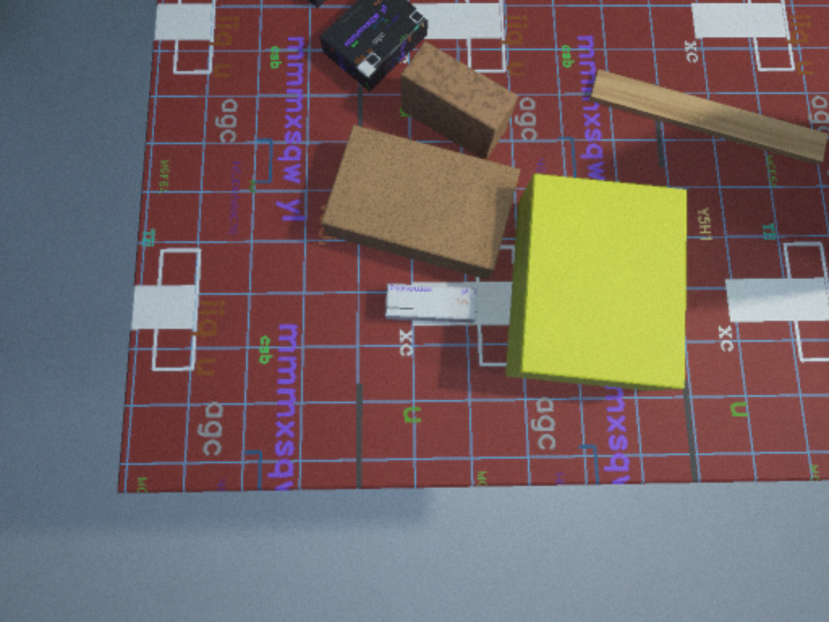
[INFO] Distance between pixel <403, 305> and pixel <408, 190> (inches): 2.6
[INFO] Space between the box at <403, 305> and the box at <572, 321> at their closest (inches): 0.8
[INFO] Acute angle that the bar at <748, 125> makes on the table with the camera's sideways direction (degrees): 17
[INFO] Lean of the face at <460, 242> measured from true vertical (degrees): 90
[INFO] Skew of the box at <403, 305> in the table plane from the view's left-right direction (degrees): 2
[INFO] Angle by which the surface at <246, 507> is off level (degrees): 0
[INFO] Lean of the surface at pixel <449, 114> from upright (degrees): 1
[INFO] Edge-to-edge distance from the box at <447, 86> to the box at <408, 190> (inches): 0.4
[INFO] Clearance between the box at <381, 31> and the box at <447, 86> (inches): 0.8
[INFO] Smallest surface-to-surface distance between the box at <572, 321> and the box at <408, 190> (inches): 0.2
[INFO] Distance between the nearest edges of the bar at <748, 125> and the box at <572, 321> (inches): 2.5
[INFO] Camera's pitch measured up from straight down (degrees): 10
